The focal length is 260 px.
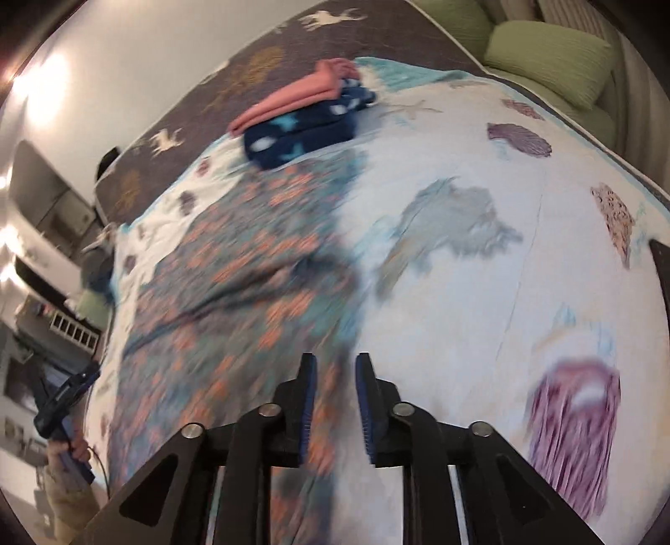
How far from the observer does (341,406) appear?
130mm

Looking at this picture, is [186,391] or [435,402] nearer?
[435,402]

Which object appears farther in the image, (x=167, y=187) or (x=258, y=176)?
(x=167, y=187)

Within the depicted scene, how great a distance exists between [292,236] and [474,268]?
0.496 ft

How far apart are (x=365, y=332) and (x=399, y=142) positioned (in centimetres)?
25.6

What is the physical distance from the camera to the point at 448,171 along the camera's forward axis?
216mm

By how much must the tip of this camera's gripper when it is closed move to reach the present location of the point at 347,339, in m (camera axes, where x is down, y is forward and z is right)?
(-0.009, 0.024, 0.005)

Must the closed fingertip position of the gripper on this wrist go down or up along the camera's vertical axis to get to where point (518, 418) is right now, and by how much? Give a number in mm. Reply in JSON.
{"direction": "down", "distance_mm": 24}

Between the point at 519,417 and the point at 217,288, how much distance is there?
0.27 m

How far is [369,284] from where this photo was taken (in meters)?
0.17

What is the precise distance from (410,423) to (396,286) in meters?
0.10

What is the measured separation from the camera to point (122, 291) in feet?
3.02

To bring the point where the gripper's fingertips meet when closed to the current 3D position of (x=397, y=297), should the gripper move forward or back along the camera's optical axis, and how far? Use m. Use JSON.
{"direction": "forward", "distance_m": 0.028}

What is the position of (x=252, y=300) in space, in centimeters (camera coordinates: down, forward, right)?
(0.5, 20.4, -7.0)

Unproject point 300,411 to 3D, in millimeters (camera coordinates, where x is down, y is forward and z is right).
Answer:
(39, 79, -12)

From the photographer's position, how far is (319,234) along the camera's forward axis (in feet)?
0.66

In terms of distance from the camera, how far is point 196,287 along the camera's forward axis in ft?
0.91

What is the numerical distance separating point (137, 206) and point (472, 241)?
1.47 m

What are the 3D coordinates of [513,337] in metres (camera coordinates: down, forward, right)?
(0.024, 0.117, 0.097)

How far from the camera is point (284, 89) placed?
306 mm

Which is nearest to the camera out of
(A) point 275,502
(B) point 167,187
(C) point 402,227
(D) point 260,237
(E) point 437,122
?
(A) point 275,502

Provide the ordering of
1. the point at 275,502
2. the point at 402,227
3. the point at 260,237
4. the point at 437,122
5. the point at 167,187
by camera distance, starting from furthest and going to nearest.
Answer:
the point at 167,187 → the point at 437,122 → the point at 260,237 → the point at 402,227 → the point at 275,502

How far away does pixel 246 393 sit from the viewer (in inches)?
6.36

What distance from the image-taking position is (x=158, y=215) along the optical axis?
880 millimetres

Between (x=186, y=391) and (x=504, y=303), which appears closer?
(x=504, y=303)

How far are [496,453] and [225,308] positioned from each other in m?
0.23

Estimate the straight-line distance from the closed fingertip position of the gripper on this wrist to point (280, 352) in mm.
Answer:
52
